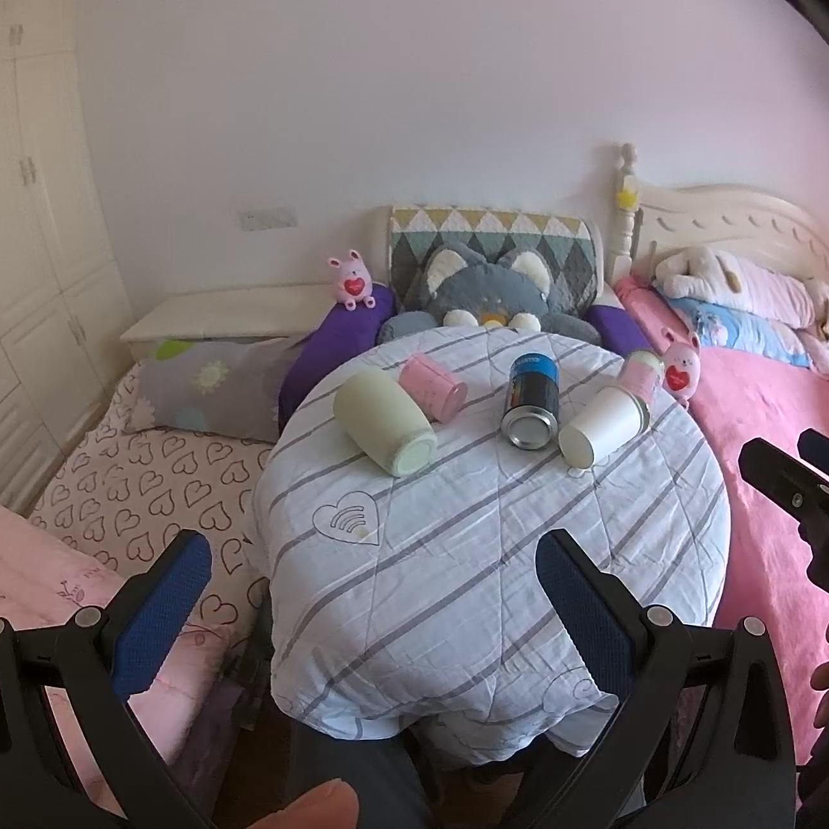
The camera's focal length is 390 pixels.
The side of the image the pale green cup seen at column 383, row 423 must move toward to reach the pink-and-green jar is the right.
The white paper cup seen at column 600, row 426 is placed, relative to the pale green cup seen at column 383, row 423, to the right in this shot.
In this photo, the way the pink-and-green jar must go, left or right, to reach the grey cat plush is left.
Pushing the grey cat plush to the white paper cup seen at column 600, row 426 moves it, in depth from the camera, closer
